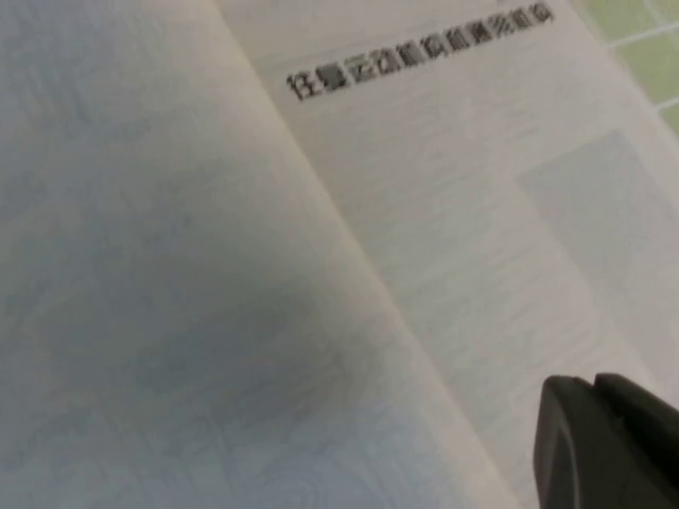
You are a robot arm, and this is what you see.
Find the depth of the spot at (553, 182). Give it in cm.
28.9 centimetres
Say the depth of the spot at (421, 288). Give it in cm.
23.7 centimetres
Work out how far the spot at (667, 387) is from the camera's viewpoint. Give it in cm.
25.6 centimetres
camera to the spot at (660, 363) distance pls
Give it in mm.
261 millimetres
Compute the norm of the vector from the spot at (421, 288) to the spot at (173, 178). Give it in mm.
97 millimetres
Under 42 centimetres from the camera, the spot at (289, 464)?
Yes
